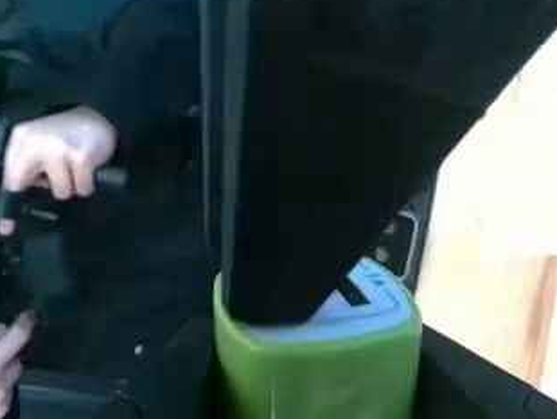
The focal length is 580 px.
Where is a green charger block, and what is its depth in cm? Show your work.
Position in the image: (318, 373)
Edge pixels: (226, 402), (414, 393)
Apparent size = √((414 - 226)² + (402 - 393)²) = 188 px
True size ≈ 2.7 cm
Distance from the camera = focal length × true size / apparent size = 580 × 2.7 / 188 = 8.3 cm
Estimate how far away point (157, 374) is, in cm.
8.0
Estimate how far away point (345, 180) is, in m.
0.07
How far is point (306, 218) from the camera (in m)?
0.07
